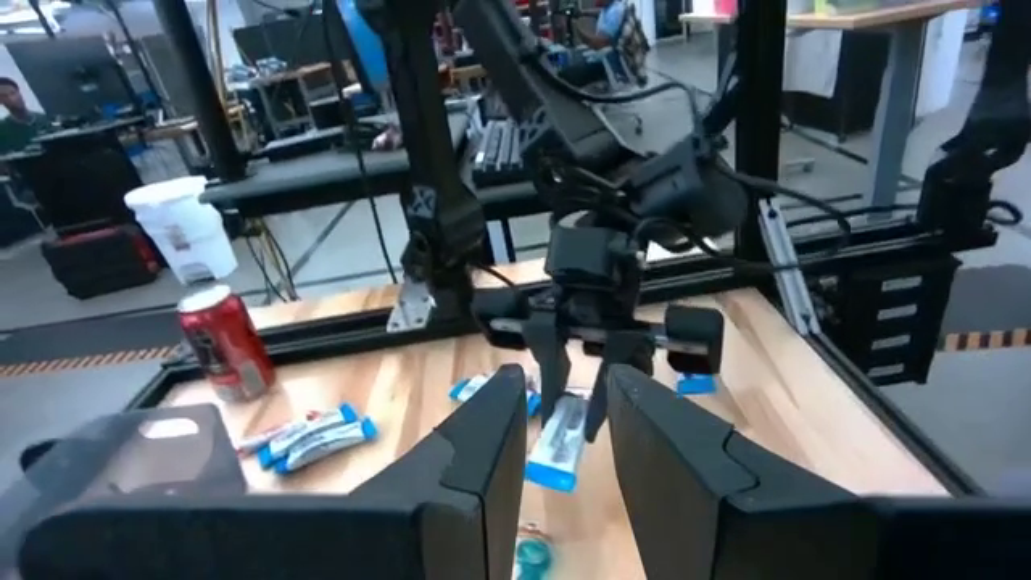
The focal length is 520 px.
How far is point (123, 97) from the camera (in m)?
3.616
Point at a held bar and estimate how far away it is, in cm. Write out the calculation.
Position in the image: (561, 439)
Endpoints: (540, 435), (586, 445)
Apparent span = √((586 - 540)² + (445 - 435)²) = 47 px
Real span ≈ 3.0 cm
Distance = focal length × real span / apparent span = 520 × 3.0 / 47 = 33.2 cm
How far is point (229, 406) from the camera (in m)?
0.583
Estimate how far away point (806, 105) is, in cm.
356.7
